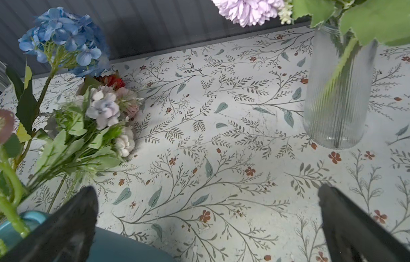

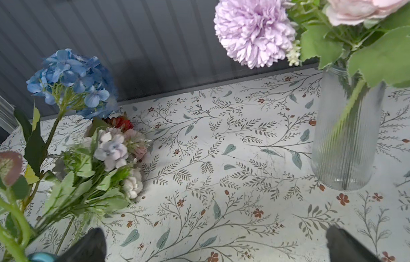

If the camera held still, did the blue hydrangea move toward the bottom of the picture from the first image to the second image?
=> yes
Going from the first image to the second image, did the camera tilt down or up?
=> up
